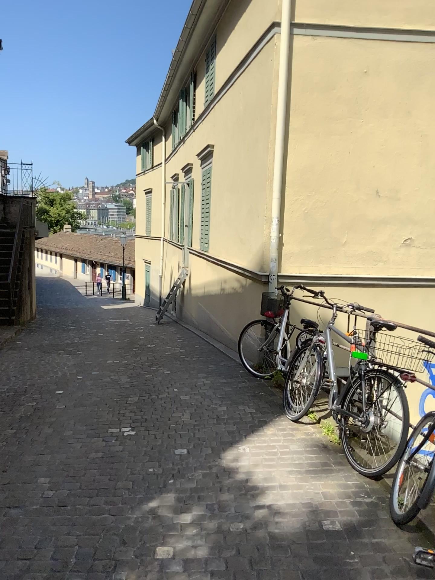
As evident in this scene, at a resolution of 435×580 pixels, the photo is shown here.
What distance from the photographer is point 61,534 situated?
99.6 inches

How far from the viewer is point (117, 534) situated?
8.27ft

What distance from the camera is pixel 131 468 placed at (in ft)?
10.7

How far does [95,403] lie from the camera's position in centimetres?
471

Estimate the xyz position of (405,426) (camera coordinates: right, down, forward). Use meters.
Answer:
(1.16, 0.85, 2.98)

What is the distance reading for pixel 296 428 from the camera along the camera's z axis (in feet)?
13.1

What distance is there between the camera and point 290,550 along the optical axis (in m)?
2.36

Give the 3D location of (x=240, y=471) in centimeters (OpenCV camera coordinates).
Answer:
(15, 123, 323)

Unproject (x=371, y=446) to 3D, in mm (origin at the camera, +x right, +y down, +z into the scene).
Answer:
(1117, 1153, 3520)

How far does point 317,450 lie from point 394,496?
82 cm

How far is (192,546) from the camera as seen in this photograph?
7.91ft

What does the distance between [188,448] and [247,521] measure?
1.06 metres

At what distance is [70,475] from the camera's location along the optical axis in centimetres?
319

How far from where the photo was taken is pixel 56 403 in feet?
15.4
